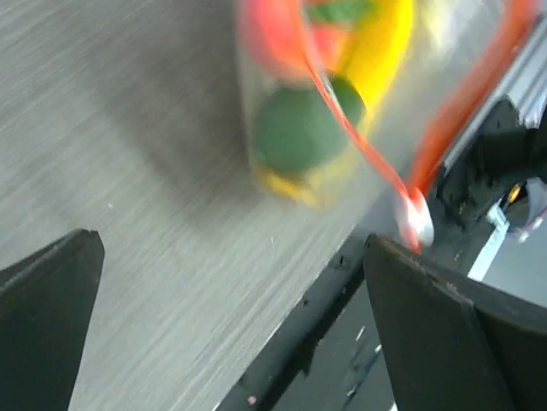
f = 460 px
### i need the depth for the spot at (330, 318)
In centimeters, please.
That's 43.3 cm.

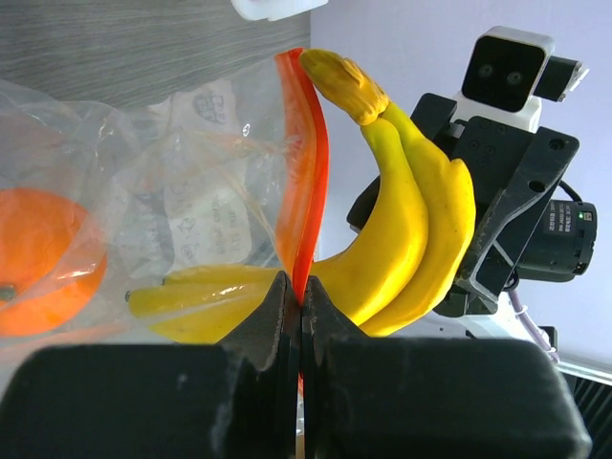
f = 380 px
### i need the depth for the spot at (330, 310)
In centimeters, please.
That's 10.0 cm.

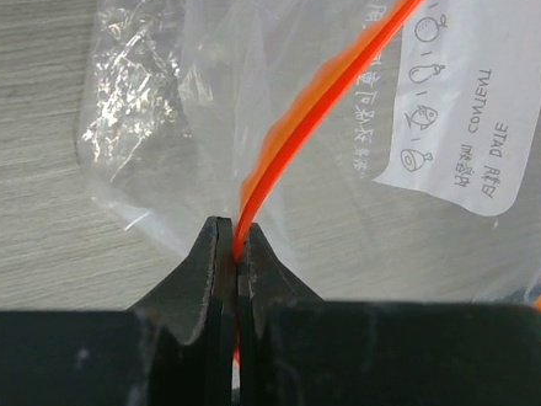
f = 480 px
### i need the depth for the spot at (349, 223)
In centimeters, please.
That's 39.9 cm.

